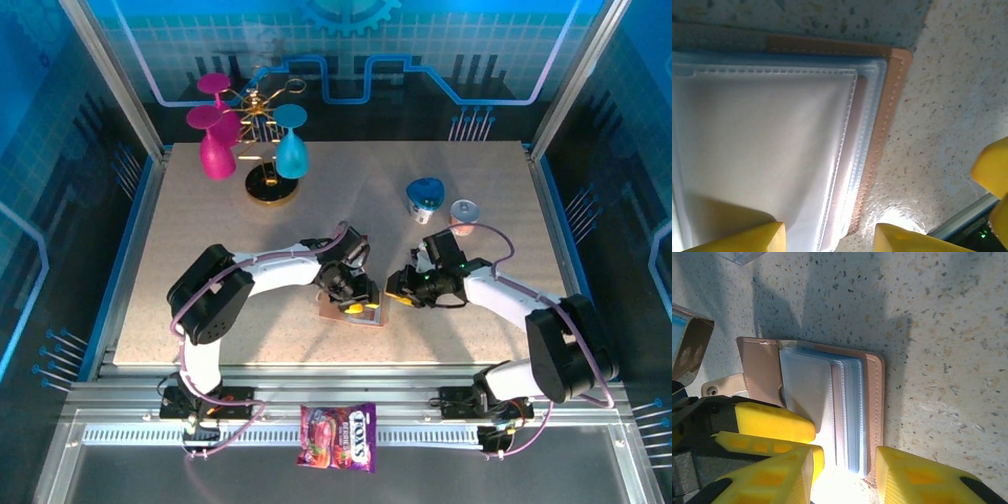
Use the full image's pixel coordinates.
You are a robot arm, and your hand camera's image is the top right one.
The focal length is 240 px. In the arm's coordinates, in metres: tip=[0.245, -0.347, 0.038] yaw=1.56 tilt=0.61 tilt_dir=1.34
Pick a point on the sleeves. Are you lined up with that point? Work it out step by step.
Sleeves: at (753, 148)
Spot straight below the gripper: (810, 210)
Error right in the picture ≈ -0.017 m
Error up in the picture ≈ 0.040 m
Picture right, in the arm's axes = (cos(yaw), sin(yaw)) = (cos(1.56), sin(1.56)) = (0.011, 1.000)
Picture up, in the arm's axes = (-sin(yaw), cos(yaw)) = (-1.000, 0.011)
Move = error right * picture right + error up * picture up = -0.017 * (0.011, 1.000) + 0.040 * (-1.000, 0.011) = (-0.040, -0.017) m
New position = tip + move = (0.245, -0.347) + (-0.040, -0.017) = (0.205, -0.364) m
Distance to move = sqrt((-0.040)^2 + (-0.017)^2) = 0.043 m
Lined up (within 0.02 m)? 0.043 >= 0.02, so no
